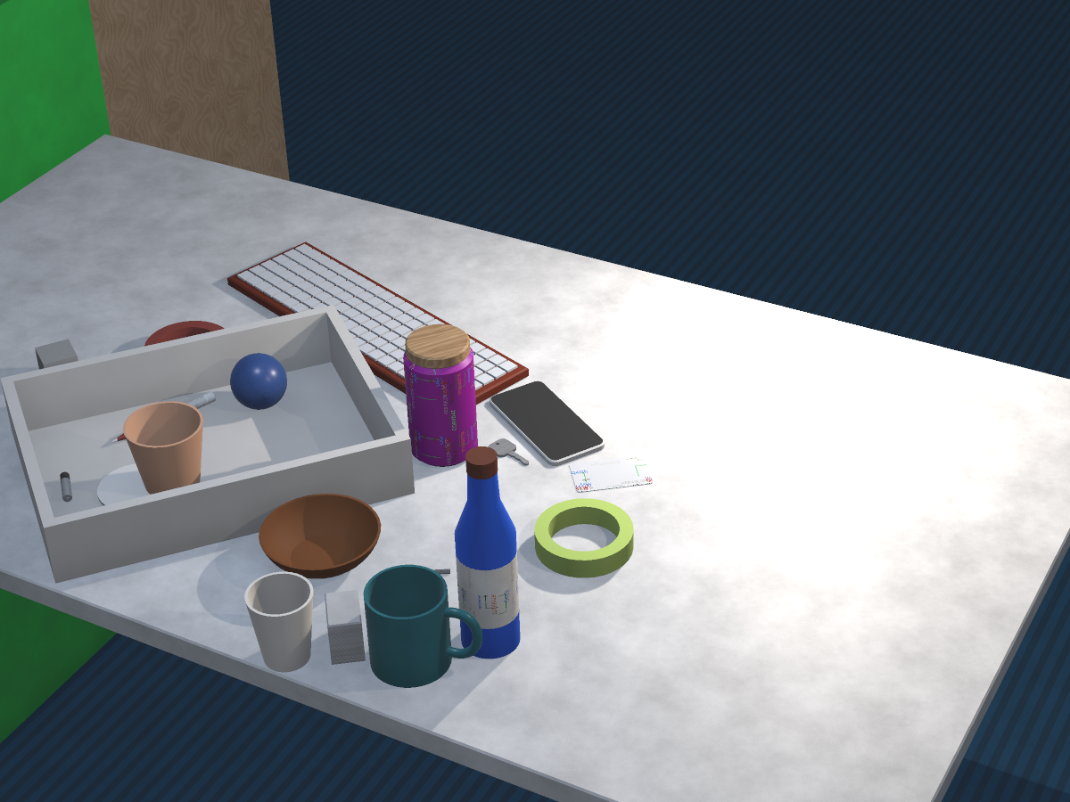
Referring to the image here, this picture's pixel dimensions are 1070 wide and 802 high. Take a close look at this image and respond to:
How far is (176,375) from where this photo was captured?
92.04 inches

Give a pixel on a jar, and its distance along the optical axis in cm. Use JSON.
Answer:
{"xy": [440, 395], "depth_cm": 216.8}

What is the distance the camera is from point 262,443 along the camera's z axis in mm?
2273

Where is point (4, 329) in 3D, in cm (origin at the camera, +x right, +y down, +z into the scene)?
(-67.2, -9.1, 249.4)

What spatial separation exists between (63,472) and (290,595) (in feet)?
1.305

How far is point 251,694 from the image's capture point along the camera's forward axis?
10.392ft

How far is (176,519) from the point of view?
2093mm

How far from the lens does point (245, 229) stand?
2687 mm

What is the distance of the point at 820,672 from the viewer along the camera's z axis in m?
1.939

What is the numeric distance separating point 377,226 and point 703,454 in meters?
0.672

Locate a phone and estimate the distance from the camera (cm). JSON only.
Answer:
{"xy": [547, 423], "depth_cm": 228.2}

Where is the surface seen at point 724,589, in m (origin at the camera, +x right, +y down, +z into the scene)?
(0.197, 0.196, 2.045)

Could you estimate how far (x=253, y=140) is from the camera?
4115mm

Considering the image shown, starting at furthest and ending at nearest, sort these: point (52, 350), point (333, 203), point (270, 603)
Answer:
point (333, 203) → point (52, 350) → point (270, 603)

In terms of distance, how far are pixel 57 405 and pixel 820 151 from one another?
2.709 m

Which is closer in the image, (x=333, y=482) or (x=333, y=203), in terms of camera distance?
(x=333, y=482)

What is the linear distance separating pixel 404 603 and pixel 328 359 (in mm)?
513

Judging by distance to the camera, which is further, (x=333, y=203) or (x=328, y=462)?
(x=333, y=203)

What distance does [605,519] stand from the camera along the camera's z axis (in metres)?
2.126
